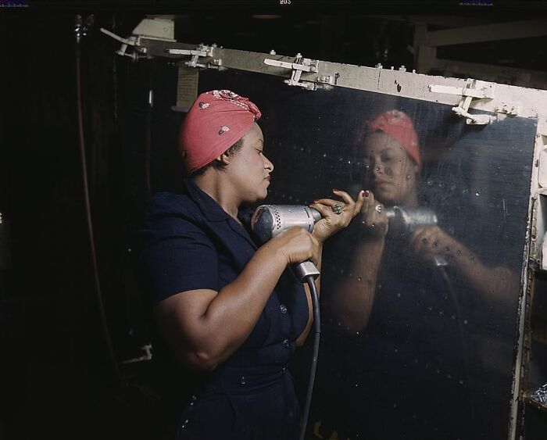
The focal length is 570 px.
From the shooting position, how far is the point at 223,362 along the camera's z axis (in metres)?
1.70

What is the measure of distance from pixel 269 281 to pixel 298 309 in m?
0.31

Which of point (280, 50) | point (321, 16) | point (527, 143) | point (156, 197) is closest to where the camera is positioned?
point (527, 143)

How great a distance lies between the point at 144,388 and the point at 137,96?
1610 mm

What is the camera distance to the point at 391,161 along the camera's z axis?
1.68m

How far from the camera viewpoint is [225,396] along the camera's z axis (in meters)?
1.74

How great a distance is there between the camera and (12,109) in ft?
11.6

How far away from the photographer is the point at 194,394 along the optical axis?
1.76 metres

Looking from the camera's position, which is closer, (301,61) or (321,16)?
(301,61)

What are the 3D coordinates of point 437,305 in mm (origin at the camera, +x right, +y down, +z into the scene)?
(463, 241, 1622)

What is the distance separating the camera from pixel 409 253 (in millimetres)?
1684

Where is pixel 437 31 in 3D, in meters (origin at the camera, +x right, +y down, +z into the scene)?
(0.85, -0.98, 2.98)

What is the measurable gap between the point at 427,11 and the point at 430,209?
53cm

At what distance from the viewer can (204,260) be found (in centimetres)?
159

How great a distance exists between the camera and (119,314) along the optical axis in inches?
147

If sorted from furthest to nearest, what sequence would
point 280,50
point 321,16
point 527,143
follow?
point 280,50 > point 321,16 > point 527,143

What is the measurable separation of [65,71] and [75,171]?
2.11 feet

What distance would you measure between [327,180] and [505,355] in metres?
0.76

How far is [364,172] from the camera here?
177cm

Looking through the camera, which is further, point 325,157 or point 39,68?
point 39,68

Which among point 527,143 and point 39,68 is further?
point 39,68

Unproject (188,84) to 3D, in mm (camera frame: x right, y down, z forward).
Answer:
(-360, -574, 2436)

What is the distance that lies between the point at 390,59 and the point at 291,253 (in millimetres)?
1989
